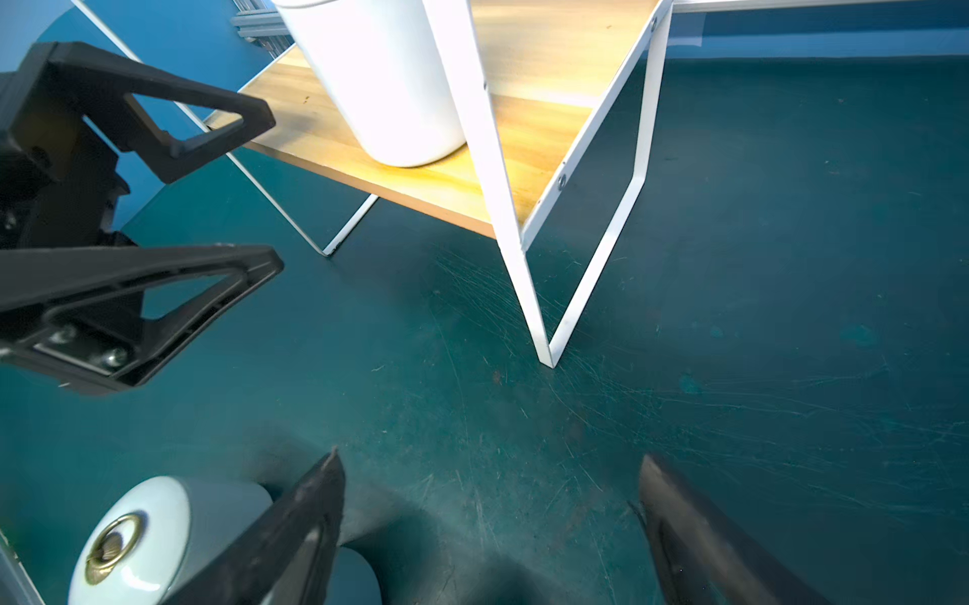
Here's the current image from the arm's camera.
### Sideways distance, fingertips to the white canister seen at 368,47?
46 millimetres to the left, more or less.

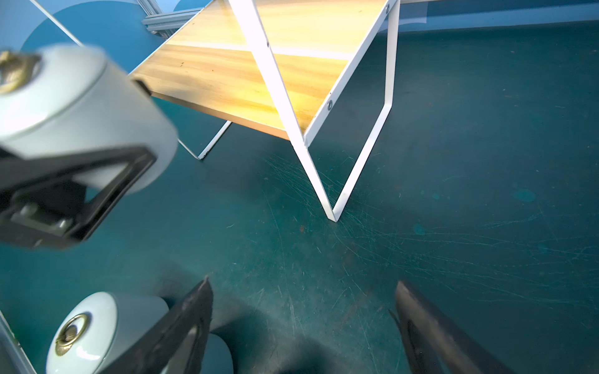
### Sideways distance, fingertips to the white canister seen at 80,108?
127 millimetres to the left, more or less.

